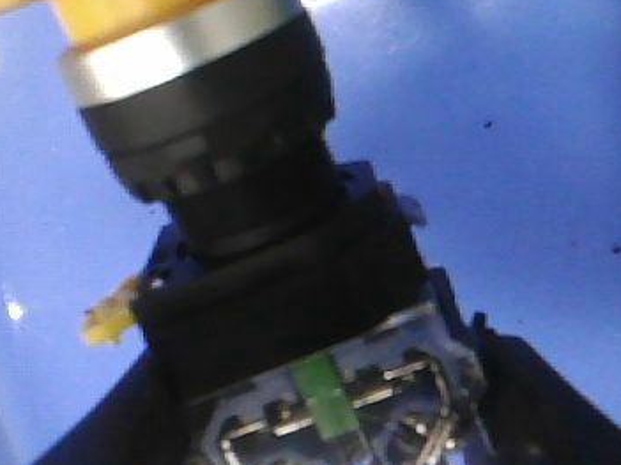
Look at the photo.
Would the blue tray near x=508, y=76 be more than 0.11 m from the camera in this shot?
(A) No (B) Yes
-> (B) Yes
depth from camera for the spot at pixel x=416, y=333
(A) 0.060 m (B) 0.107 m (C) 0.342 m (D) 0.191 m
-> (B) 0.107 m
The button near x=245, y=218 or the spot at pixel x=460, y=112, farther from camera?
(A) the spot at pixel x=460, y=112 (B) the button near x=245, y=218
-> (A) the spot at pixel x=460, y=112
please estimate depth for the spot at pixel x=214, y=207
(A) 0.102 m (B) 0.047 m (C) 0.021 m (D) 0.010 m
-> (A) 0.102 m
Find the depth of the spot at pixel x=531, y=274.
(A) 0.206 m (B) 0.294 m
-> (A) 0.206 m
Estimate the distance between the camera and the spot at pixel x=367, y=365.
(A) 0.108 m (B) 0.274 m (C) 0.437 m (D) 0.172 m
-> (A) 0.108 m
